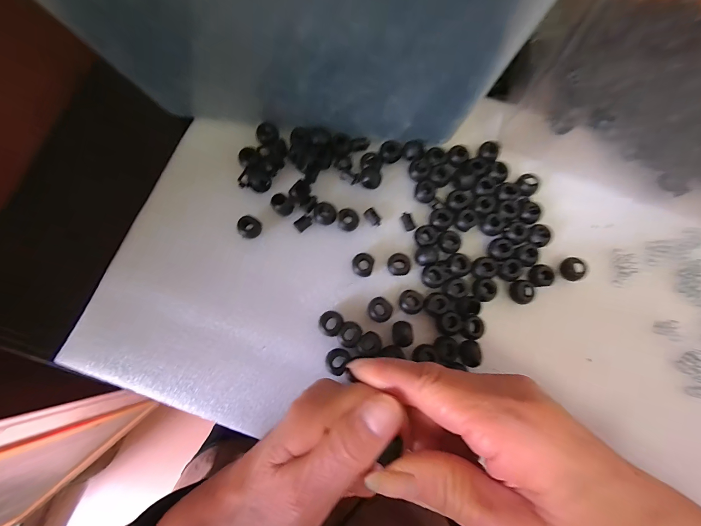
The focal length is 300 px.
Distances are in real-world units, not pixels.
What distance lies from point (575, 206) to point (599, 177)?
0.034 metres

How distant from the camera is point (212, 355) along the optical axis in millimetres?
237

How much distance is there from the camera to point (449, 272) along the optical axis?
0.791 ft

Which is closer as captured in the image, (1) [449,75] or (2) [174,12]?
(1) [449,75]

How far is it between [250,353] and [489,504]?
0.578 ft

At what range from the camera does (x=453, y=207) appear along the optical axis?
256 millimetres

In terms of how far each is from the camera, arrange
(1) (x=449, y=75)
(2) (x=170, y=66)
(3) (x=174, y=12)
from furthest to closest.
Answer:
(2) (x=170, y=66), (3) (x=174, y=12), (1) (x=449, y=75)

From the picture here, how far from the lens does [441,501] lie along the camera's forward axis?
130 millimetres

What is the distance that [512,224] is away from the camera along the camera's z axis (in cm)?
24.8

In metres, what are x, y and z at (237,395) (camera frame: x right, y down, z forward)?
(-0.084, 0.099, 0.226)

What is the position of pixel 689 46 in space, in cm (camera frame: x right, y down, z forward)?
(30.4, -19.4, 27.6)

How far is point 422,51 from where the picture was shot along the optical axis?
7.11 inches

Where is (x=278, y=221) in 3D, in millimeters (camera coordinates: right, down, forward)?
(-62, -35, 260)

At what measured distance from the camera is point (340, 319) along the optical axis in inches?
9.08

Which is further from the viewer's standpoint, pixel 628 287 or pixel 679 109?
pixel 679 109

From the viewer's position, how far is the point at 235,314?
0.806ft

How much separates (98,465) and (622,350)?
2390mm

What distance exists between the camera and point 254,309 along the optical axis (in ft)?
0.806

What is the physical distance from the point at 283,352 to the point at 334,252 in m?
0.088

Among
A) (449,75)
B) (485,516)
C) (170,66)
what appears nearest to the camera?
(485,516)

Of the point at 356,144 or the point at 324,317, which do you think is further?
the point at 356,144

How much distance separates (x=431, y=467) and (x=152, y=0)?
33.8 centimetres

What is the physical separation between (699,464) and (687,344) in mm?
86
